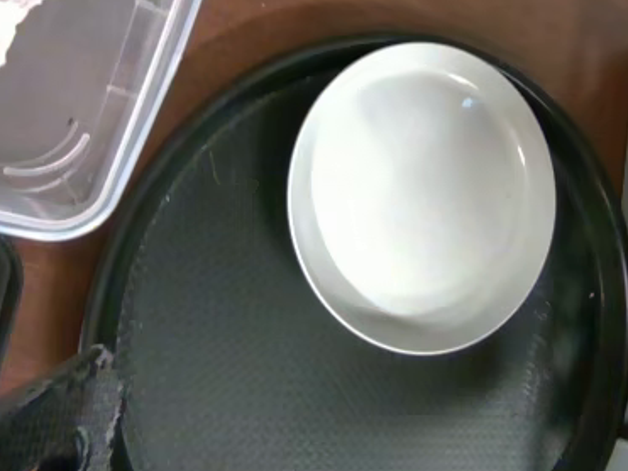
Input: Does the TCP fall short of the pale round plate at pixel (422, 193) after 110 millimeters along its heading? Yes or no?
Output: Yes
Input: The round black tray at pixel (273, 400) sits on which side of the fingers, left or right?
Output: left
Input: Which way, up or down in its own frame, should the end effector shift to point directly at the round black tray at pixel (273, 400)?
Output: down
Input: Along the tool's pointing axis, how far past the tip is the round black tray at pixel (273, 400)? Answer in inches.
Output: 5.8
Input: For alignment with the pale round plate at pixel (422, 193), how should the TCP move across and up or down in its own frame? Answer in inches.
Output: right by 0.7, then down by 3.6
